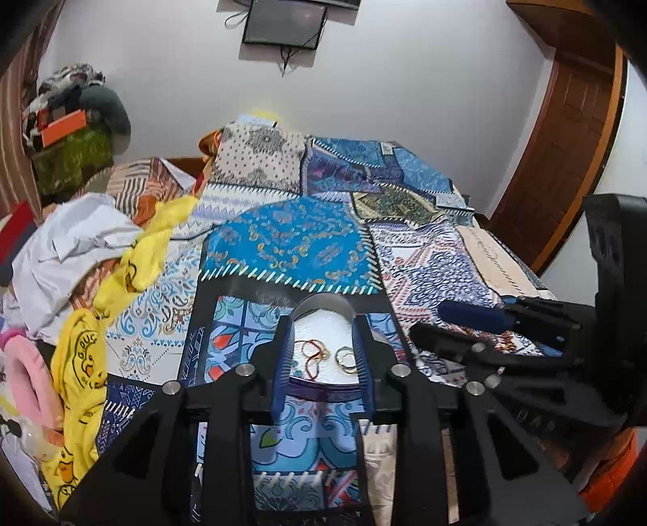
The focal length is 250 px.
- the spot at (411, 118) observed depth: 1376 mm.
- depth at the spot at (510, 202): 1720 mm.
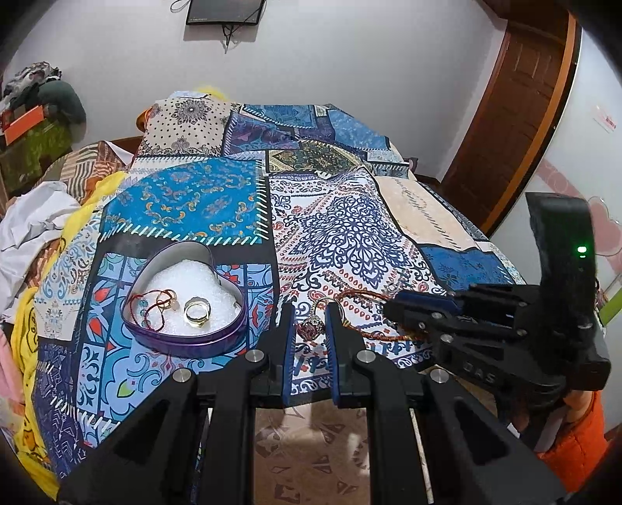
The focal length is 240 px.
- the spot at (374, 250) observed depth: 229 mm.
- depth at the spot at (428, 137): 1738 mm.
